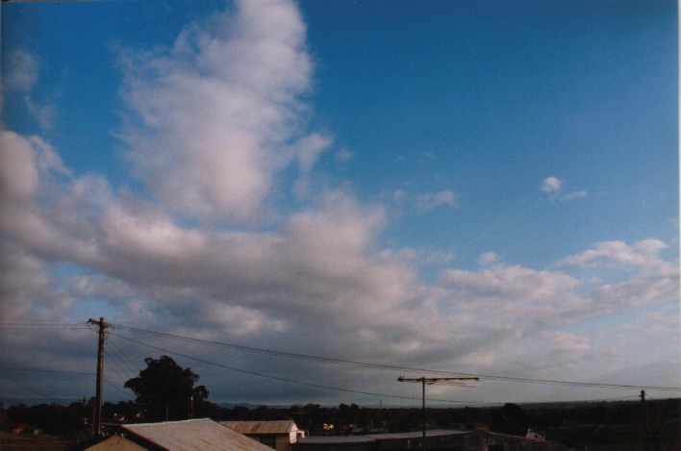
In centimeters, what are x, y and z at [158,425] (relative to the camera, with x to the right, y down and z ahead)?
(-875, 961, 2441)

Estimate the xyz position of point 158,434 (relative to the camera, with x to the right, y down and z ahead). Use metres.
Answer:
(-7.98, 9.14, 22.25)

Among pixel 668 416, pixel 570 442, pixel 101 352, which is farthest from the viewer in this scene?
pixel 570 442

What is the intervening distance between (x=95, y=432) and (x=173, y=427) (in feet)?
11.9

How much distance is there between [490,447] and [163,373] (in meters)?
46.2

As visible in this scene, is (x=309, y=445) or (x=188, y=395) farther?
(x=188, y=395)

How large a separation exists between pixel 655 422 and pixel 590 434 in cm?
3942

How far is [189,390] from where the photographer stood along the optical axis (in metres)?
70.2

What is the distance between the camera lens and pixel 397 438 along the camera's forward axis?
140 feet

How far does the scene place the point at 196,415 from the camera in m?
70.6

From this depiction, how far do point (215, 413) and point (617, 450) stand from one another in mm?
53938

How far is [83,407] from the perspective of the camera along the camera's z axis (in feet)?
202

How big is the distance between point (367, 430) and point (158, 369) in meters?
30.5

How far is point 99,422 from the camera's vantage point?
24.2 m

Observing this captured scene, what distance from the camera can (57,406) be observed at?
67.3 m

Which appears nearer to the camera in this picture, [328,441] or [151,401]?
[328,441]

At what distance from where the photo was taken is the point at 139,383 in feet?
229

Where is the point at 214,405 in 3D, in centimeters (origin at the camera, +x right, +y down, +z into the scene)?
(-1954, 2800, 7912)

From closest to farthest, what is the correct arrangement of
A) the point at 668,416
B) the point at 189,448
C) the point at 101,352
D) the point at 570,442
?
the point at 189,448
the point at 101,352
the point at 668,416
the point at 570,442

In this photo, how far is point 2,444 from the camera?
46.8 ft

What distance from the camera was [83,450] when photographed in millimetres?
19781

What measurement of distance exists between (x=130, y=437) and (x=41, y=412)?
54.4 meters

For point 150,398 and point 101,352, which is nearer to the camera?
point 101,352
